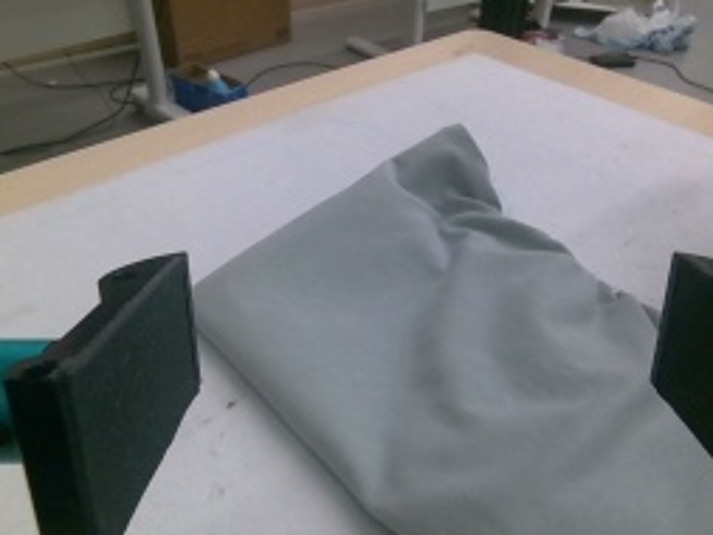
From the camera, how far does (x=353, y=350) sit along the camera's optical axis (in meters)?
0.286

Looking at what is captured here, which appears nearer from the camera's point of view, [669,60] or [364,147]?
[364,147]

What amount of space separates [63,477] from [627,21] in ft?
9.552

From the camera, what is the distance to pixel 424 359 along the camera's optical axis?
11.09 inches

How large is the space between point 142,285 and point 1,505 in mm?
198

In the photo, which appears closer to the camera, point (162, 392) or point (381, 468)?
point (162, 392)

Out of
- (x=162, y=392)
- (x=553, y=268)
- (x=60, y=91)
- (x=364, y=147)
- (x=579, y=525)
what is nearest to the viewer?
(x=162, y=392)

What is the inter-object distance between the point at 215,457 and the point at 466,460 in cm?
10.0

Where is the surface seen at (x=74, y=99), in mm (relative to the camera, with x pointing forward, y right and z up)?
(2072, -940, 559)

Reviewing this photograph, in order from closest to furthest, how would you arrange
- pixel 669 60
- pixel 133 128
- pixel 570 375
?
pixel 570 375
pixel 133 128
pixel 669 60

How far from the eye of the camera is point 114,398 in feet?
0.229

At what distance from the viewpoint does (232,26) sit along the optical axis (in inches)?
91.69

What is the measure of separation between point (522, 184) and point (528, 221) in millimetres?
44

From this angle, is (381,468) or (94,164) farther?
(94,164)

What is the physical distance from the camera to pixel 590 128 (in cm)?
48.3

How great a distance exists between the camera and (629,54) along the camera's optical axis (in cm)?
243.8

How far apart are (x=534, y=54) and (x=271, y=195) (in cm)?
39.9

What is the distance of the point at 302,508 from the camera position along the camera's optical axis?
226 mm

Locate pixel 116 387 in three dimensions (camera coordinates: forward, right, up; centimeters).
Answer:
(7.0, -2.7, -1.4)

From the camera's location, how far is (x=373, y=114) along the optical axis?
0.494 metres

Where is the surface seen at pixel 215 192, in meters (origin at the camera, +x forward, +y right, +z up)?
(0.397, -0.090, 0.048)

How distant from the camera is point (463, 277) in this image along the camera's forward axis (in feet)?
1.001

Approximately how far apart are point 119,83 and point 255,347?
85.64 inches
